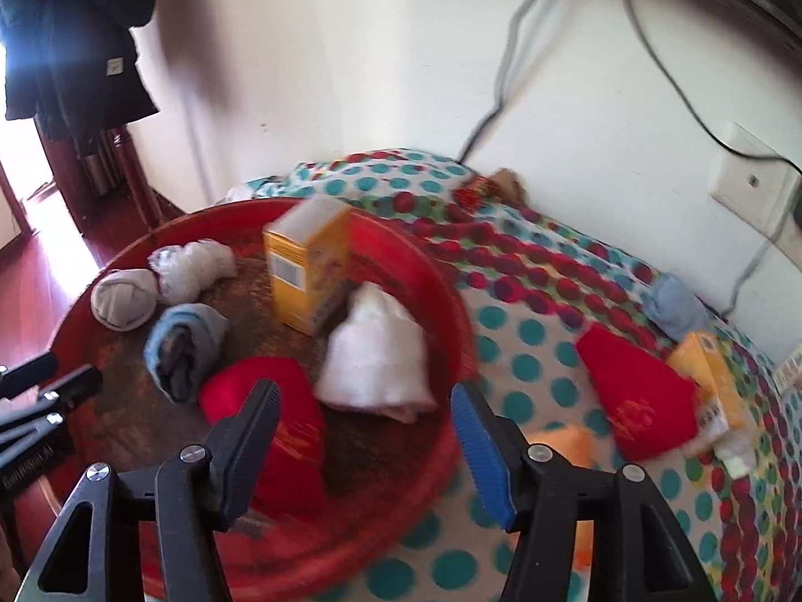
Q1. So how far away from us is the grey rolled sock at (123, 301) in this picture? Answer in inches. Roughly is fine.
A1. 9in.

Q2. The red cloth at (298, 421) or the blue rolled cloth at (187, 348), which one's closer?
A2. The red cloth.

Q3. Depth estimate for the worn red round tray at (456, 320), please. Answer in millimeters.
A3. 208mm.

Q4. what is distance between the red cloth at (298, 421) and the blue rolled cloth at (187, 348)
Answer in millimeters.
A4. 86mm.

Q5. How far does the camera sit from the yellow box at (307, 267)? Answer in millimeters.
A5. 199mm.

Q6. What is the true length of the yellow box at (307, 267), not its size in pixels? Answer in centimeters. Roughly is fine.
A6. 10cm.

